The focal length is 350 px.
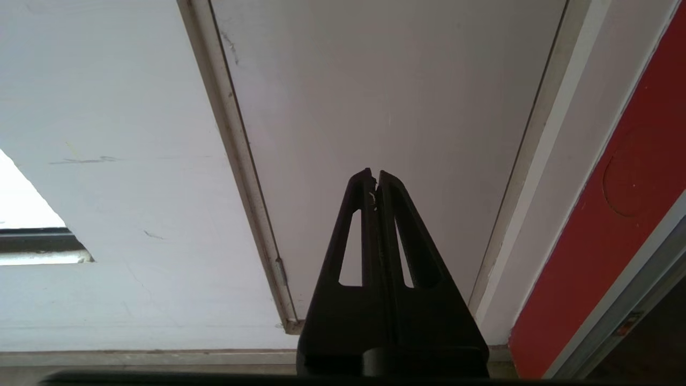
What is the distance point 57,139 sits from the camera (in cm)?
61.3

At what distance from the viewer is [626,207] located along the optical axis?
550mm

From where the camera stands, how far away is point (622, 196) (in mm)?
560

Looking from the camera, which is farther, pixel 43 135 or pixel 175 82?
pixel 43 135

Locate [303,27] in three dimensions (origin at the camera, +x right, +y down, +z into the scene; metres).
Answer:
(-0.061, -0.250, 0.513)

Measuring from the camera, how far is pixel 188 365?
116.7 cm

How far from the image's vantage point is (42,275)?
893 mm

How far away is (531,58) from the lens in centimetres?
54.0

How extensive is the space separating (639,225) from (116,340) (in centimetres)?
139.4

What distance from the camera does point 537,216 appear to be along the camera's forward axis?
0.710 meters

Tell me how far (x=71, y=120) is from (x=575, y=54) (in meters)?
0.821

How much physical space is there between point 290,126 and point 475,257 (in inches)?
21.67

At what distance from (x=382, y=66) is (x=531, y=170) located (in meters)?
0.355

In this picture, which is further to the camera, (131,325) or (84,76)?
(131,325)

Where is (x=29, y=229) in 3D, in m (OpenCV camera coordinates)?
(-0.812, 0.084, 0.889)

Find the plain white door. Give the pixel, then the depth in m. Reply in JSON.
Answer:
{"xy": [386, 96], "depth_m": 0.584}

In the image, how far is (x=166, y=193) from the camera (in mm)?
692
